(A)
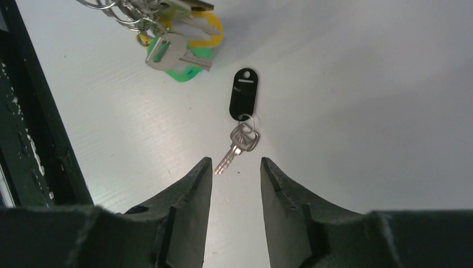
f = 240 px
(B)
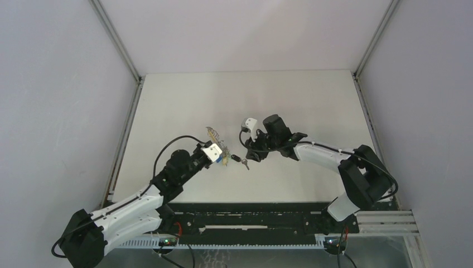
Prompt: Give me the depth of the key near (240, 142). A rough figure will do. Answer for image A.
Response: 0.22m

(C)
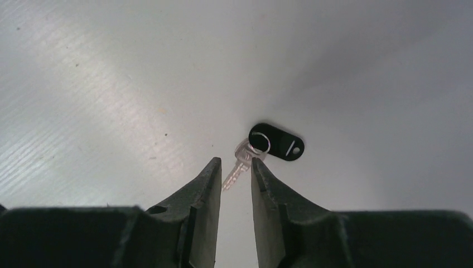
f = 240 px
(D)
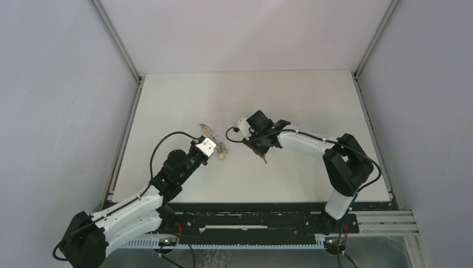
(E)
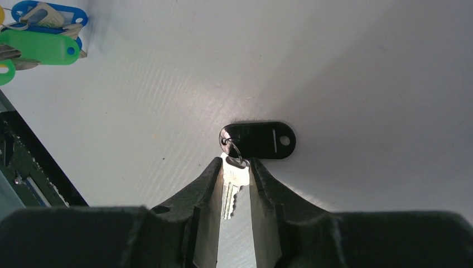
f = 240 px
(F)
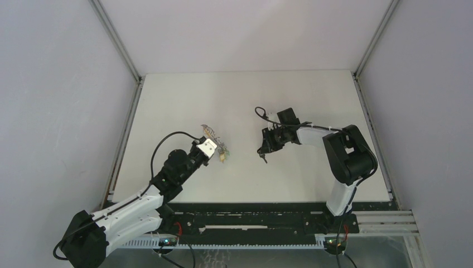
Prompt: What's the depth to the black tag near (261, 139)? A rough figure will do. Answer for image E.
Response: 0.14m

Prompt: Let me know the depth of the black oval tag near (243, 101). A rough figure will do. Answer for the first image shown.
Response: 0.22m

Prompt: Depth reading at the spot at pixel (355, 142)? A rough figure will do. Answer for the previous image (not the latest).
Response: 0.12m

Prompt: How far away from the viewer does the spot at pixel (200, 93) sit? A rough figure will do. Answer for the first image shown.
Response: 0.23m

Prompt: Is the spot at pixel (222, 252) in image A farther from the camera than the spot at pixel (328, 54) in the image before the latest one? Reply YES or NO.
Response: YES

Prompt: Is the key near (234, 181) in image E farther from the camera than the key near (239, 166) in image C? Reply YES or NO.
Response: NO

